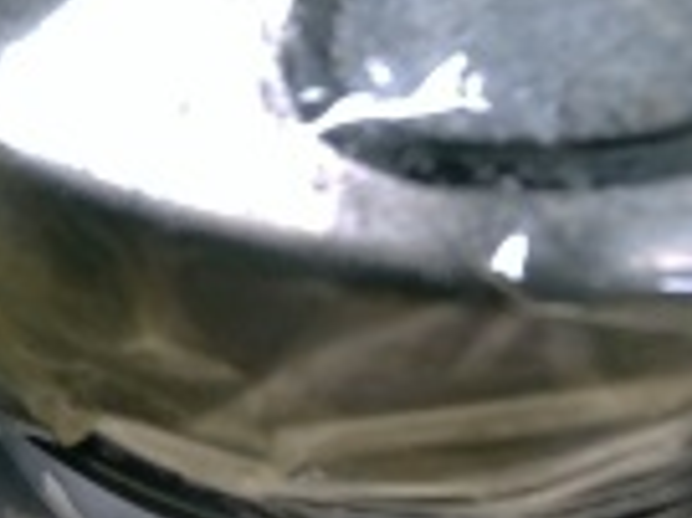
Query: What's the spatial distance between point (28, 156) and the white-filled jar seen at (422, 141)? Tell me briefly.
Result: Taking depth into account, point (28, 156) and the white-filled jar seen at (422, 141) are 0.02 m apart.
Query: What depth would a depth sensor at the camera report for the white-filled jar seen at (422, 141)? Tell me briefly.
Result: The z-distance from the camera to the white-filled jar seen at (422, 141) is 0.06 m.
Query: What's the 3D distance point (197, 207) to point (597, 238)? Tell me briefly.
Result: Measured in 3D, the distance from point (197, 207) to point (597, 238) is 0.02 m.
